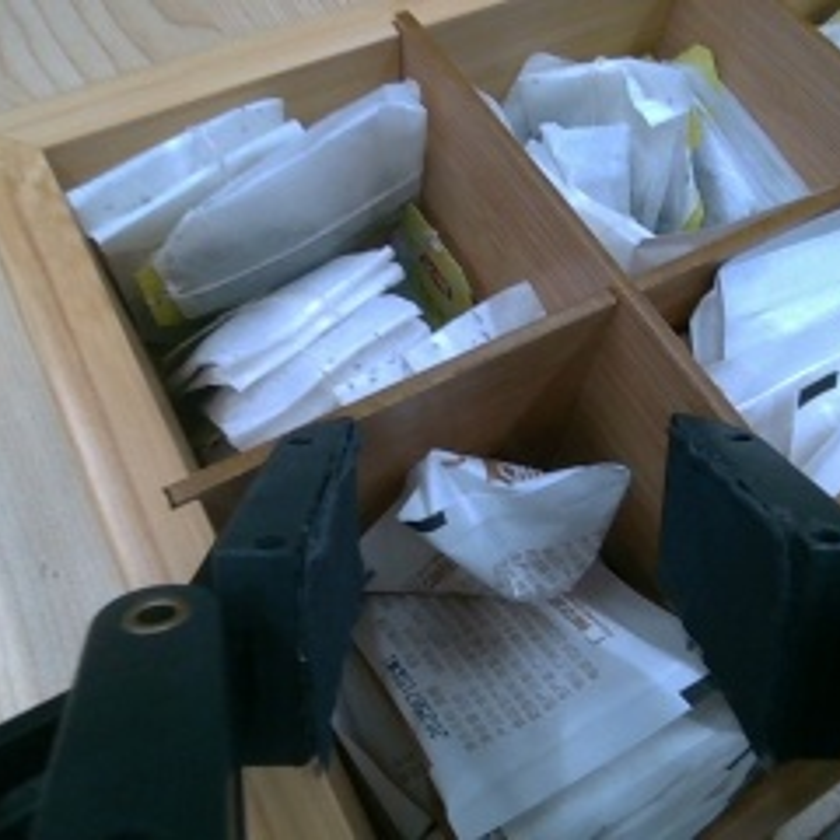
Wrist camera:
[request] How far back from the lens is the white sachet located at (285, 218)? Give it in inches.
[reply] approximately 5in
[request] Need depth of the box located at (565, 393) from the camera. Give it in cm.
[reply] approximately 13cm
